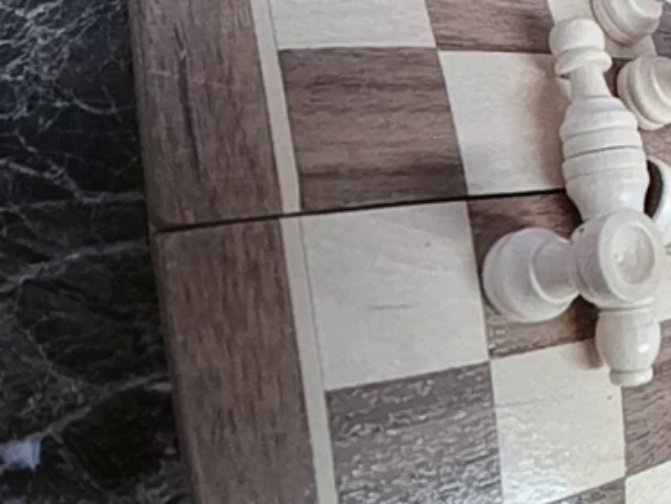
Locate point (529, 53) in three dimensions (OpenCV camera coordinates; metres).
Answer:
(0.040, -0.040, 0.117)

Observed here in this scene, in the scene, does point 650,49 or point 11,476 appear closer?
point 11,476

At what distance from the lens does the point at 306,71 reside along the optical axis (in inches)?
3.99

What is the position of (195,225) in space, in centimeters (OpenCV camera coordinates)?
(-2.1, -0.4, 9.0)

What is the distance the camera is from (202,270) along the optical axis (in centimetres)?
9.0

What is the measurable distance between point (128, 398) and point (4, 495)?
33 mm

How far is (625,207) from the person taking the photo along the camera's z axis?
0.105 metres

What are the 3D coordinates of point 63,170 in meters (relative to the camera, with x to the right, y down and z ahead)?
(-0.054, -0.017, 0.116)

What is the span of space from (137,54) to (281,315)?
0.048m

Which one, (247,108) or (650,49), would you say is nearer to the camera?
(247,108)

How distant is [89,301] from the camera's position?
114 mm

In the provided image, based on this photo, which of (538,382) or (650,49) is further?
(650,49)

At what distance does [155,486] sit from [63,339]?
0.035 m

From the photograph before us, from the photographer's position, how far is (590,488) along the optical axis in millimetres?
107

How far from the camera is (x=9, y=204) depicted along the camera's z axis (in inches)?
4.40

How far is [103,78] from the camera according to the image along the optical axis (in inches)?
4.75

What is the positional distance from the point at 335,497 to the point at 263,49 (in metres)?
0.073

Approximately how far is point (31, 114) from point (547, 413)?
4.62 inches

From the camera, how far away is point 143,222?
11.9 centimetres

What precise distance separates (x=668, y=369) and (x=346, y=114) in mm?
84

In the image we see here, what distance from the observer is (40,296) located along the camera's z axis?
111 millimetres
